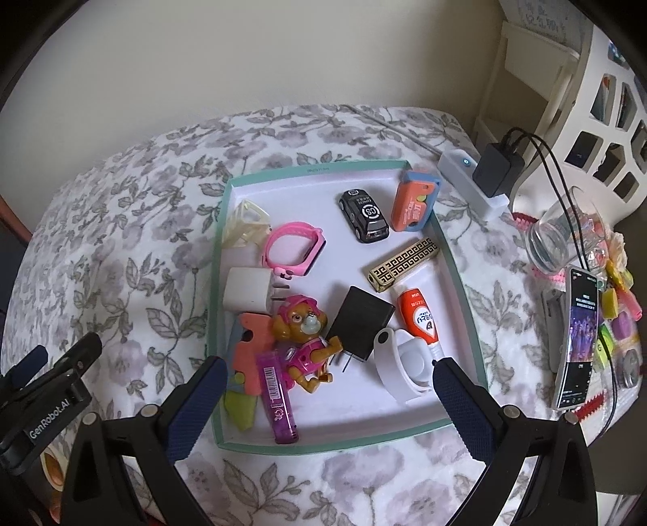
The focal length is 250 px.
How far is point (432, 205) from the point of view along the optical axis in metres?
0.230

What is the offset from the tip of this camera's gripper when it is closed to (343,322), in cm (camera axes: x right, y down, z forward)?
(1.1, -0.7, 6.7)

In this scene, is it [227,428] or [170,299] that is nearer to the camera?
[227,428]

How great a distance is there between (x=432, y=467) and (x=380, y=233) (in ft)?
0.764

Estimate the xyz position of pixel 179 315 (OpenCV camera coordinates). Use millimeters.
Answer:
(-161, 33, 233)

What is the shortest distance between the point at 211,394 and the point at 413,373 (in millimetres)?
155

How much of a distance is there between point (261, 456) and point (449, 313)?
0.721 feet

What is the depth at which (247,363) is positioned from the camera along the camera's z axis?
0.191 metres

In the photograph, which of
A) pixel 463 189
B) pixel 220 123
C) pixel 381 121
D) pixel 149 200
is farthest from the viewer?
pixel 220 123

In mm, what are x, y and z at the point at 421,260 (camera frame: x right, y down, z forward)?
(91, -24, 230)

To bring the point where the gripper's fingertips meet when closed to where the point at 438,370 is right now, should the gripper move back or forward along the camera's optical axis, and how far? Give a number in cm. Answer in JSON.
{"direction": "back", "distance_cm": 3.0}

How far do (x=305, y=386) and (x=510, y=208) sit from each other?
37.1cm

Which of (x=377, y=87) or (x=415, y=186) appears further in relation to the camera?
(x=377, y=87)

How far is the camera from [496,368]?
0.198 meters

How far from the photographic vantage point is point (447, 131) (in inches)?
14.46

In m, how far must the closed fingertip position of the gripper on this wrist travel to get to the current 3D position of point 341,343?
0.062

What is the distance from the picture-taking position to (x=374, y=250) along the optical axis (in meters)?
0.254

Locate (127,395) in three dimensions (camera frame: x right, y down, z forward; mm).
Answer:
(-228, 125, 193)

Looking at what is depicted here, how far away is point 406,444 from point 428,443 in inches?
0.85

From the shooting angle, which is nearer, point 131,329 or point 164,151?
point 131,329

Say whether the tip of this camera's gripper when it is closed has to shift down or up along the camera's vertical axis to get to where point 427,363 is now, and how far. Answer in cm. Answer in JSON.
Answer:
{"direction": "down", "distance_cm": 2.6}

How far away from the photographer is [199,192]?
31.0cm

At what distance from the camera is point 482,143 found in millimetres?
410

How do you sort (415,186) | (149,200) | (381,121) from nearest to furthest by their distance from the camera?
1. (415,186)
2. (149,200)
3. (381,121)

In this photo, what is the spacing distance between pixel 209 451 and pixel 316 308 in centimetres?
17.2

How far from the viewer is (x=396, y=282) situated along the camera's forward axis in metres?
0.233

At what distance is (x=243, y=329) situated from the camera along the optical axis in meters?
0.204
